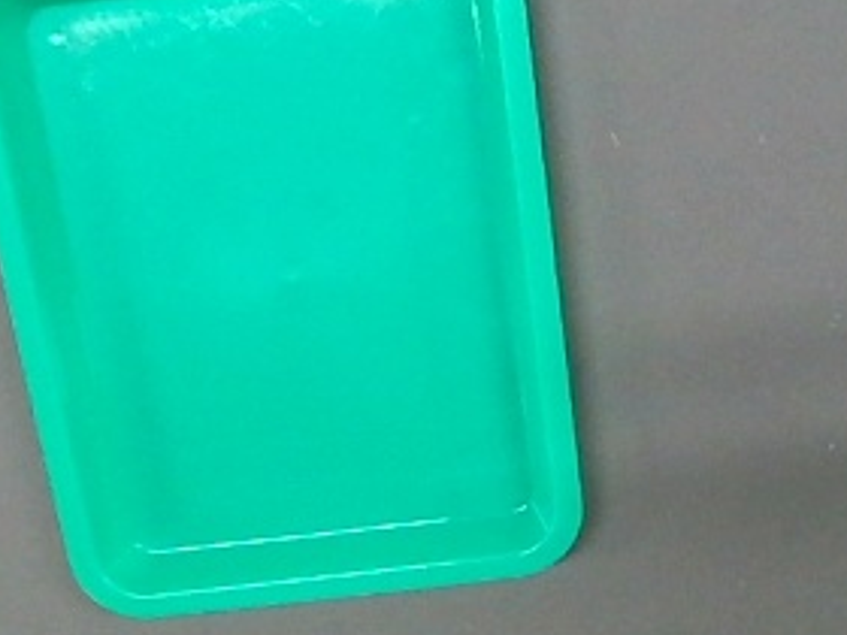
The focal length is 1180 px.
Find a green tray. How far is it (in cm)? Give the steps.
Pixel: (252, 134)
Endpoints: (9, 295), (549, 228)
Size in the image = √((549 − 9)² + (295 − 228)²) = 544 px
True size ≈ 26.2 cm
Depth = focal length × true size / size in the image = 1180 × 26.2 / 544 = 56.8 cm
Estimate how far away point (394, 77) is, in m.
0.564
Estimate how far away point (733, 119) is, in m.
0.572
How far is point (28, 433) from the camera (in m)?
0.608
